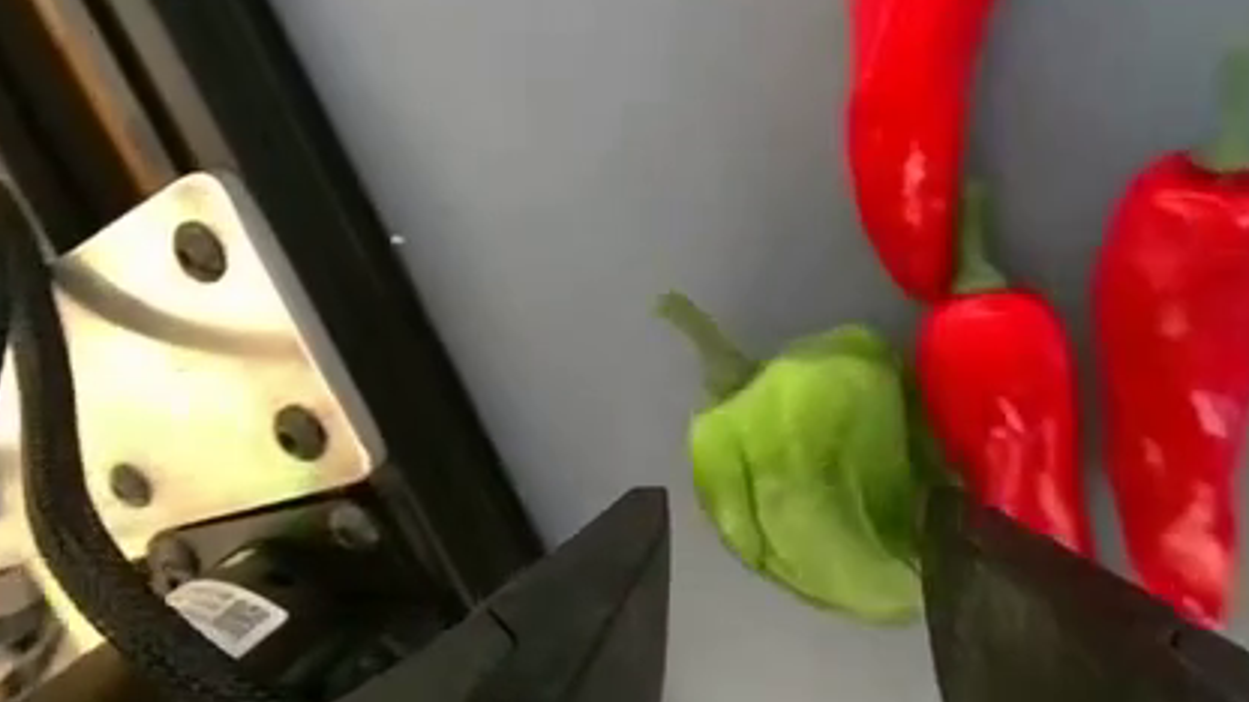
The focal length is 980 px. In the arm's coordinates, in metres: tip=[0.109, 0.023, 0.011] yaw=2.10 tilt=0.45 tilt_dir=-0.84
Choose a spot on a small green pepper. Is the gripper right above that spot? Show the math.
Small green pepper: pixel (818, 457)
Where the gripper would land: (802, 481)
Error right in the picture ≈ 0.001 m
Error up in the picture ≈ 0.003 m
Picture right, in the arm's axes = (cos(yaw), sin(yaw)) = (cos(2.10), sin(2.10)) = (-0.505, 0.863)
Picture up, in the arm's axes = (-sin(yaw), cos(yaw)) = (-0.863, -0.505)
Move = error right × picture right + error up × picture up = 0.001 × (-0.505, 0.863) + 0.003 × (-0.863, -0.505) = (-0.003, -0.001) m
New position = tip + move = (0.109, 0.023) + (-0.003, -0.001) = (0.106, 0.022) m
Distance to move = √((-0.003)² + (-0.001)²) = 0.003 m
Lined up (within 0.02 m)? 0.003 < 0.02, so yes
